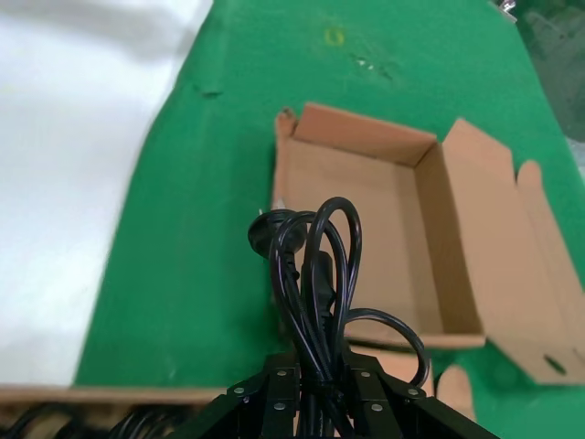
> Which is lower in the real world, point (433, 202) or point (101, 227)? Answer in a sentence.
It's point (101, 227).
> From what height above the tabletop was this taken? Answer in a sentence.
It's 33.3 cm up.
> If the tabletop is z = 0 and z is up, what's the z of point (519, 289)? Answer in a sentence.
It's 2.6 cm up.
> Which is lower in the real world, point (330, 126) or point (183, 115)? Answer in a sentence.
Point (183, 115) is lower.
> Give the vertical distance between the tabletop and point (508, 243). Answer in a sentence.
It's 2.2 cm up.
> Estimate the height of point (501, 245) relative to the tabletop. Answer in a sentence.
Its height is 2.6 cm.
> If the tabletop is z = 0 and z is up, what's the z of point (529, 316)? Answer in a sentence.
It's 2.8 cm up.
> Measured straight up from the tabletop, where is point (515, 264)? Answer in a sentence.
Its height is 2.3 cm.
